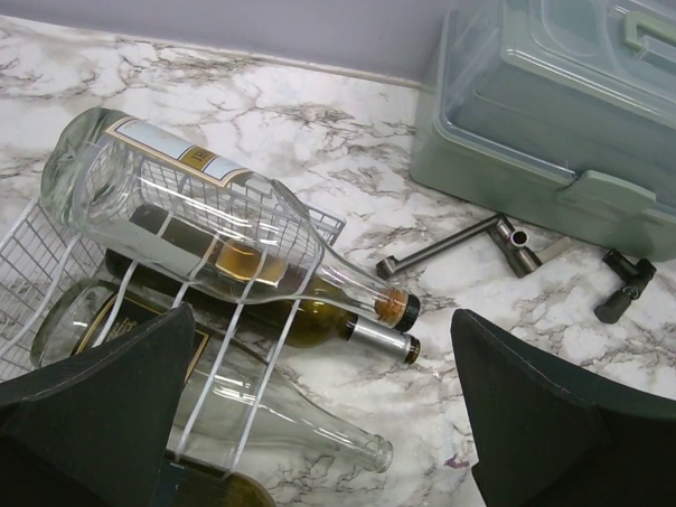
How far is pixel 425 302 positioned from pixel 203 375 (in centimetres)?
26.8

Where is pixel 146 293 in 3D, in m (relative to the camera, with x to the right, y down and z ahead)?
(-0.159, 0.034, 0.363)

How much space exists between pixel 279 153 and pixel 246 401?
0.988 feet

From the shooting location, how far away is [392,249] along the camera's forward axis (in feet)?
1.701

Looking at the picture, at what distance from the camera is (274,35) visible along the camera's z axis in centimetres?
57.2

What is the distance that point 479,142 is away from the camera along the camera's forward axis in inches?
18.36

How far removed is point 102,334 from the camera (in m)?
0.302

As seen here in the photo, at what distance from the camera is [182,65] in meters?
0.548

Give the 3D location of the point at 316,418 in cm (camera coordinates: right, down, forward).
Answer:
(-1.9, 14.1, 37.1)

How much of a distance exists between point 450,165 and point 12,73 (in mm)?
496

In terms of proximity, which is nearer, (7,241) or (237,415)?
(7,241)

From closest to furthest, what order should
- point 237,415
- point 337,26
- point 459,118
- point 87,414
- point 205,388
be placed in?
point 87,414, point 205,388, point 237,415, point 459,118, point 337,26

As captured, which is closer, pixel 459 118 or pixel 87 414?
pixel 87 414

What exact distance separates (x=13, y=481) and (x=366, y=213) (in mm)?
477

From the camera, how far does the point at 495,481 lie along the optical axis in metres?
0.108

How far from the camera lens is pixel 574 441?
0.233ft

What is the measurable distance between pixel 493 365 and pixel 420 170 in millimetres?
453

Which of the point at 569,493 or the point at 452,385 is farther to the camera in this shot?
the point at 452,385

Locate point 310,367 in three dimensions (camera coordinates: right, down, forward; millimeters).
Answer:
(-28, 116, 442)

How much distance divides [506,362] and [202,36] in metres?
0.594

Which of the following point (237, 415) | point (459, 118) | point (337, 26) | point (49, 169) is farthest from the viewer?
point (337, 26)

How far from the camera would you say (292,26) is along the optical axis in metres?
0.562

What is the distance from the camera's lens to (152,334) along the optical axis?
0.117m
